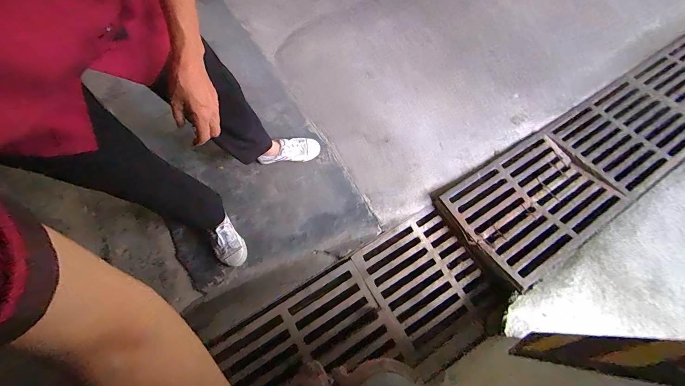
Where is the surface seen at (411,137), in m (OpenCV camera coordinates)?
(0.263, -0.210, 1.144)

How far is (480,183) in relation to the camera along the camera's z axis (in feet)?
3.332

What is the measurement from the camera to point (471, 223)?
3.128 feet

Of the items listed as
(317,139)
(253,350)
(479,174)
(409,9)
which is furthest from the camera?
(409,9)

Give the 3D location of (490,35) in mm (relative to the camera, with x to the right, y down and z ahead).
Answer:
(683, -724, 1388)

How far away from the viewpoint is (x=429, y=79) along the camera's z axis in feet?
4.214

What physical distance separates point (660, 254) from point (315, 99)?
1.240m

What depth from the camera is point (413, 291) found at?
93.6cm

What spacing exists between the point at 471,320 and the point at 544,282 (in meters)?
0.229

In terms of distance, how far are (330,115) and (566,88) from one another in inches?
40.93

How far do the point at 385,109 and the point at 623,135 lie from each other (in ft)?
2.868

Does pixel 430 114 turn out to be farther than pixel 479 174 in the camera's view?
Yes

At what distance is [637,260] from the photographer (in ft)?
2.873

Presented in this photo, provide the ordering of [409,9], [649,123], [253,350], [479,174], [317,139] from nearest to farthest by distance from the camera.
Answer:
1. [253,350]
2. [479,174]
3. [317,139]
4. [649,123]
5. [409,9]

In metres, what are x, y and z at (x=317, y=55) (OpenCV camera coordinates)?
(-0.113, -0.625, 1.373)

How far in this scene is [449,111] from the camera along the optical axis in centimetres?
119.7

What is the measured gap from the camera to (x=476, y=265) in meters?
0.944

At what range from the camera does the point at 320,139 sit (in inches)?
44.36

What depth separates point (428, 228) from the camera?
3.311 feet

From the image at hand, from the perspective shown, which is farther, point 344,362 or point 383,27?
point 383,27

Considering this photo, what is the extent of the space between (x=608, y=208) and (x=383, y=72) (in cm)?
94.3

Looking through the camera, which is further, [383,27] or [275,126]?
[383,27]

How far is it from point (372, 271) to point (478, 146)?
0.606m
